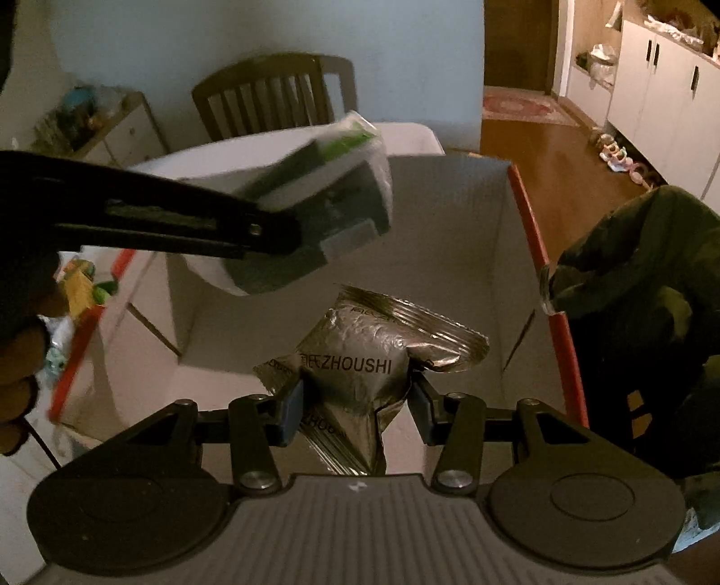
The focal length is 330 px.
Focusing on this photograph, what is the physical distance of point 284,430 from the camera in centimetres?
9.0

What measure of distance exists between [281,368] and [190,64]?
126.6 cm

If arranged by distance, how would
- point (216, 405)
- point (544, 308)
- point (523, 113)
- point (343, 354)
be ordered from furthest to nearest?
point (523, 113) > point (216, 405) > point (544, 308) > point (343, 354)

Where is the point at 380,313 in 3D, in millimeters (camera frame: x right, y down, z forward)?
(9, 5, 135)

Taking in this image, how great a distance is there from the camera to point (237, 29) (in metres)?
0.78

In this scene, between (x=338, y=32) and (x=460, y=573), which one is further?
(x=338, y=32)

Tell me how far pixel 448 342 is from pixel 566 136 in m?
2.36

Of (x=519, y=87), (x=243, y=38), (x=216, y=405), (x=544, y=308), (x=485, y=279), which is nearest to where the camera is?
(x=544, y=308)

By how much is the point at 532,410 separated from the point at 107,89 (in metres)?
1.55

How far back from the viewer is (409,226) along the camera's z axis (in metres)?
0.25

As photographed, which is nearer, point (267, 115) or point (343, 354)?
point (343, 354)

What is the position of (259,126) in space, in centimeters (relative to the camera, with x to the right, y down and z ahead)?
(-34.3, -60.5, 102.5)

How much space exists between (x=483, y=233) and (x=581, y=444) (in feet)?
0.67

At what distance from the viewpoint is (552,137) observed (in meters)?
1.72

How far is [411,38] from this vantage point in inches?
32.69

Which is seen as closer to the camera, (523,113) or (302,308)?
(302,308)

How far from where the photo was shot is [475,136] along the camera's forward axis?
1.12 meters

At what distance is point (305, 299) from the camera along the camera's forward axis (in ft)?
0.91

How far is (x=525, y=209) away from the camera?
0.17 metres

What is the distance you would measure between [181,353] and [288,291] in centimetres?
11.0

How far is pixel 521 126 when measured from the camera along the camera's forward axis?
5.932 feet

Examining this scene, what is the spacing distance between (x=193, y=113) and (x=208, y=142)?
14.4cm

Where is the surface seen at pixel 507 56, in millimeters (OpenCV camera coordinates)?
(1148, -1873, 1894)
